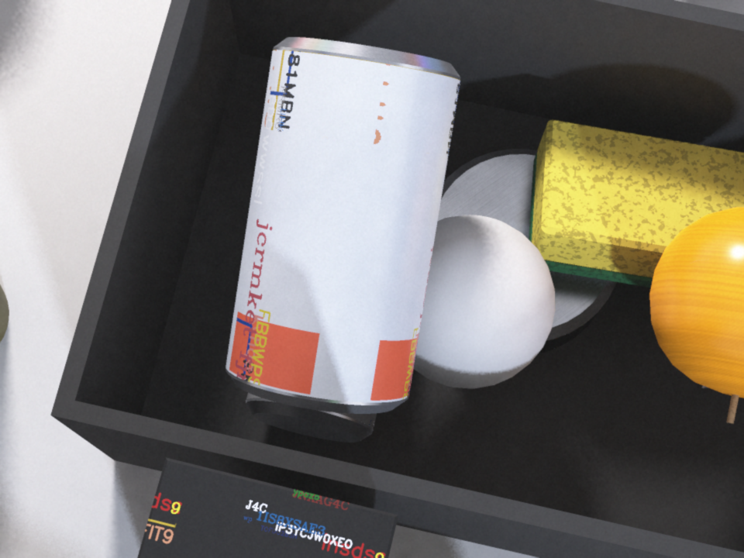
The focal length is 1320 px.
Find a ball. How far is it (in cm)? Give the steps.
Location: (483, 304)
Edges: (476, 387), (503, 222)
Size in pixels = √((503 − 476)² + (387 − 222)²) = 167 px
Real size ≈ 6.3 cm
Distance from the camera = focal length × real size / size in pixels = 1320 × 6.3 / 167 = 49.8 cm
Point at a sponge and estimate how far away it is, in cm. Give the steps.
Location: (622, 198)
Edges: (622, 282), (646, 136)
Size in pixels = √((646 − 622)² + (282 − 136)²) = 148 px
Real size ≈ 6.1 cm
Distance from the camera = focal length × real size / size in pixels = 1320 × 6.1 / 148 = 54.4 cm
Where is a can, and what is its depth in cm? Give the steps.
Location: (341, 225)
Edges: (310, 409), (369, 46)
Size in pixels = √((369 − 310)² + (409 − 46)²) = 368 px
Real size ≈ 12.1 cm
Distance from the camera = focal length × real size / size in pixels = 1320 × 12.1 / 368 = 43.4 cm
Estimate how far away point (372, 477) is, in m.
0.444
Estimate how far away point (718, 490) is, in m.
0.560
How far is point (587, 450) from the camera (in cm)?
56.4
